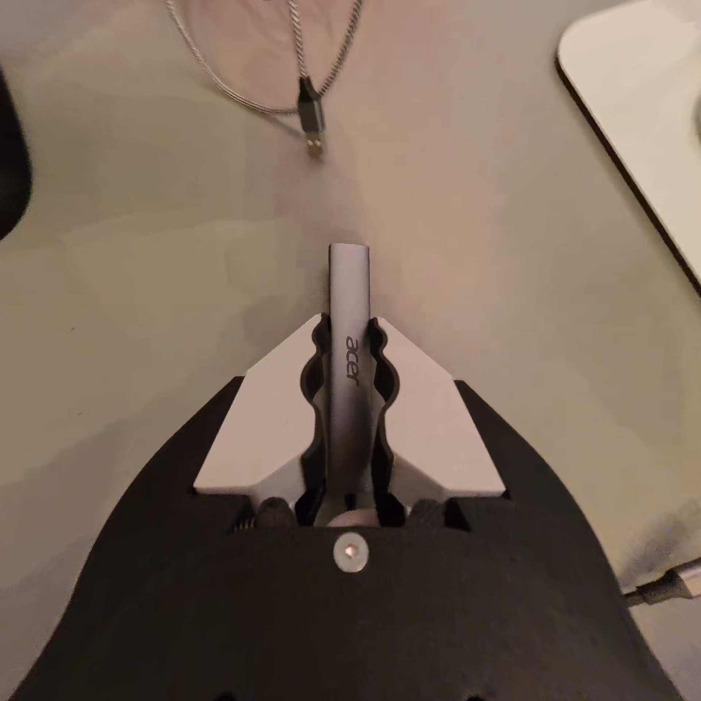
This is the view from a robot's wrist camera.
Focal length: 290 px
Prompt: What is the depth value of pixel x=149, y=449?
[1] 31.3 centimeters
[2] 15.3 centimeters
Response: [2]

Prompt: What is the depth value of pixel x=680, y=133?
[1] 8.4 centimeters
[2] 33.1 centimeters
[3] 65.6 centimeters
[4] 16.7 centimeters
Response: [4]

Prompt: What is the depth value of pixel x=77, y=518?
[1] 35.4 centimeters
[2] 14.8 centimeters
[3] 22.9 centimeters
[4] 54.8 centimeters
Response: [2]

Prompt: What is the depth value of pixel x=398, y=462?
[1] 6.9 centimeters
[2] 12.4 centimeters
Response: [1]

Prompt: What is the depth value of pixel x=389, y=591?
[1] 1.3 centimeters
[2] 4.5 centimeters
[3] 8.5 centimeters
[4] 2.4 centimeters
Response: [2]

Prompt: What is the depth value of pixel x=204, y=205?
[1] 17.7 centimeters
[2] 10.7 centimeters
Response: [1]

